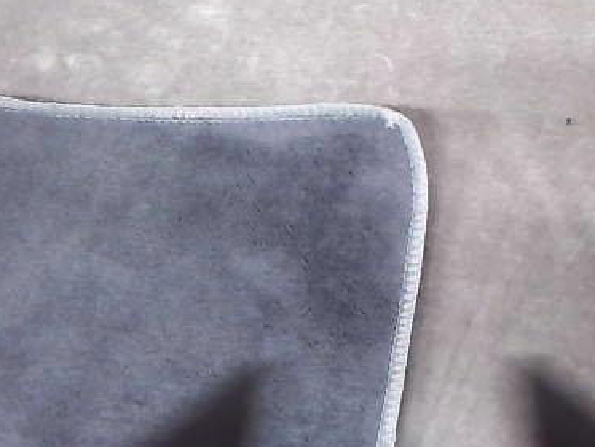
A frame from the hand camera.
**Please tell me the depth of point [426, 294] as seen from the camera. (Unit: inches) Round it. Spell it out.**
ten inches

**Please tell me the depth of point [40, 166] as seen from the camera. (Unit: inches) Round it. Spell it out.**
thirteen inches

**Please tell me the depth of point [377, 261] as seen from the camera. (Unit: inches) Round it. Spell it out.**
ten inches

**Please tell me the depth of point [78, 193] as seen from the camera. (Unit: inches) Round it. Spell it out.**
thirteen inches

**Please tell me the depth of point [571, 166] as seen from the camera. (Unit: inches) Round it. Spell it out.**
ten inches

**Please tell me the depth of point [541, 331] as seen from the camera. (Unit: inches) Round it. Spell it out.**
nine inches

